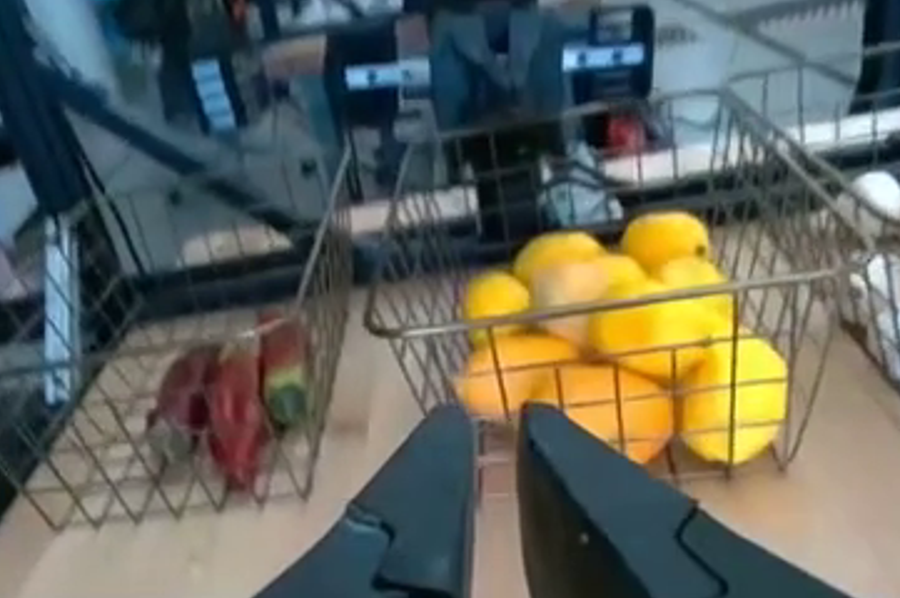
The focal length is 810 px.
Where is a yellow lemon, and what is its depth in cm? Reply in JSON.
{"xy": [734, 387], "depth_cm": 36.5}
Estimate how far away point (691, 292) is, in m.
0.355
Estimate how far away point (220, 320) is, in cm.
67.8
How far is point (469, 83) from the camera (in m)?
0.481
